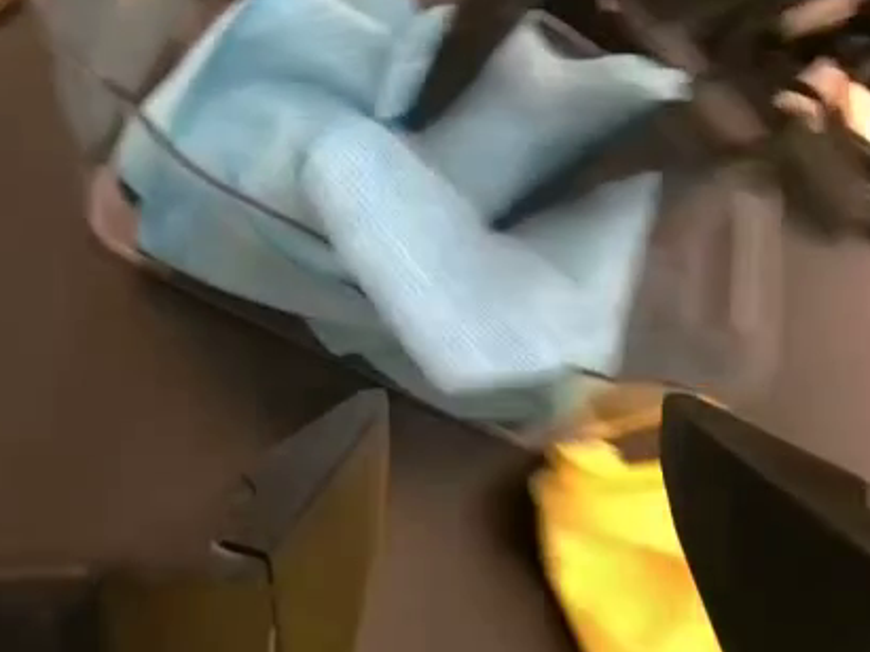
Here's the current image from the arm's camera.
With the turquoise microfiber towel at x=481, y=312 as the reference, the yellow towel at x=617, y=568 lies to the right in the picture.
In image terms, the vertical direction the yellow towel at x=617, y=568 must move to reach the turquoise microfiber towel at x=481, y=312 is up.
